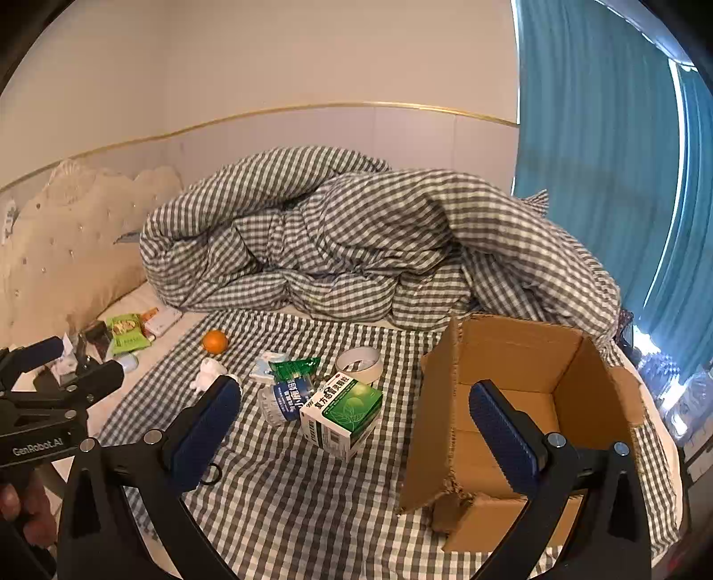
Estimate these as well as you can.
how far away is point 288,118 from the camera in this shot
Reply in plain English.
That's 1.183 m.
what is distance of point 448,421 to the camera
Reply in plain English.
Depth: 0.244 m.
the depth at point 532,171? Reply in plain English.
Its depth is about 1.137 m.
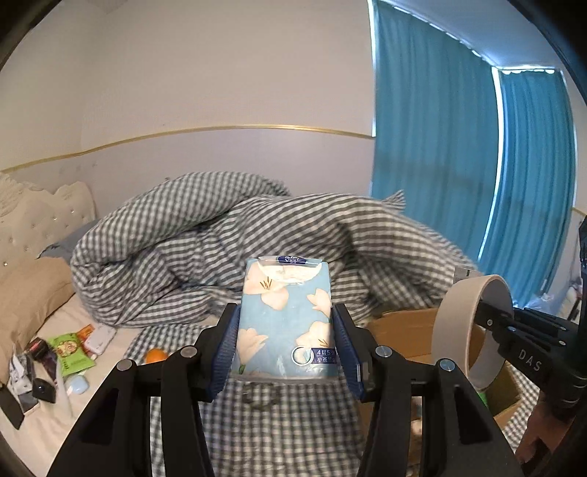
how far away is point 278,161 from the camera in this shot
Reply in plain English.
That's 1.271 m.
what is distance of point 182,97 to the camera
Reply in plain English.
Depth: 1.039 m.
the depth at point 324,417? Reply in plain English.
Its depth is about 0.341 m.
